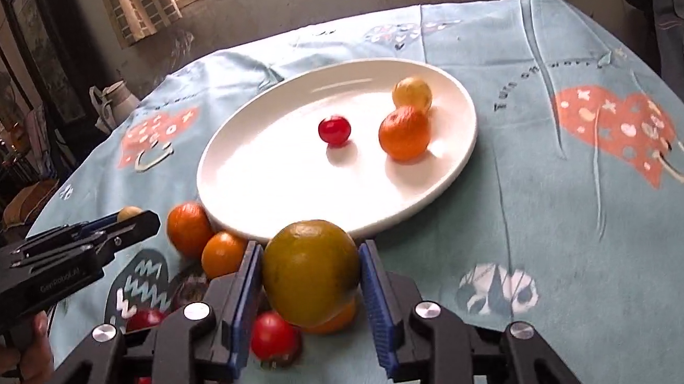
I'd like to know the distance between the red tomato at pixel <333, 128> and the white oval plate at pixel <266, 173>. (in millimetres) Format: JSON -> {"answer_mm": 76}
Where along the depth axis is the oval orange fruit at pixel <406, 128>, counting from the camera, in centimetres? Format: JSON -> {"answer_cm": 24}
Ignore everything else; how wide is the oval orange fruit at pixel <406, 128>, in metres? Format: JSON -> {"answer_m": 0.04}
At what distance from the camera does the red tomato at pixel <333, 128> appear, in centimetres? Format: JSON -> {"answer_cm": 29}
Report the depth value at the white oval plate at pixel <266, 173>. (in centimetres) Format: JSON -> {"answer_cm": 30}
